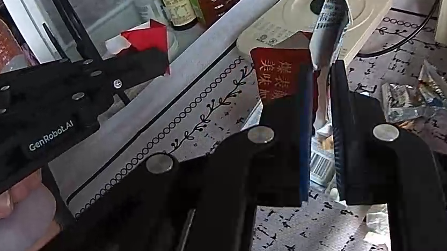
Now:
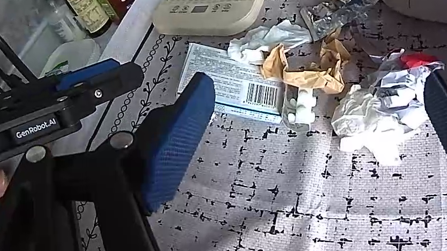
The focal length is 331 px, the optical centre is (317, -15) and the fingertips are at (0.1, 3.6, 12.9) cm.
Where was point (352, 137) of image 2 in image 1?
[379, 234]
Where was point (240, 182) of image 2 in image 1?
[264, 229]
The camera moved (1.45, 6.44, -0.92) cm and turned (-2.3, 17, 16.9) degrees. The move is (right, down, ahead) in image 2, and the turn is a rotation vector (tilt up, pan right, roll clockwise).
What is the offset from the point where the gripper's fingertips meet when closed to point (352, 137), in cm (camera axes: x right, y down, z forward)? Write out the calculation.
In image 1: (379, 234)
Lens distortion: too large to triangulate
Depth by eye ≈ 25.4 cm
Right of the camera ≈ 3.0 cm
Down from the camera ≈ 12.7 cm
From the fingertips = (right, down, depth) - fingertips = (3.0, 12.7, 25.4) - (0.1, 3.6, 12.9) = (2.9, 9.1, 12.5) cm
Between the fingers? no
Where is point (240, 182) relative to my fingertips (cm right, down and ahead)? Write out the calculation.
In image 1: (264, 229)
Lens distortion: too large to triangulate
Depth by eye ≈ 25.9 cm
Right of the camera ≈ -7.0 cm
Down from the camera ≈ 18.1 cm
From the fingertips = (right, down, depth) - fingertips = (-7.0, 18.1, 25.9) - (0.1, 3.6, 12.9) = (-7.1, 14.5, 13.0) cm
Between the fingers? no
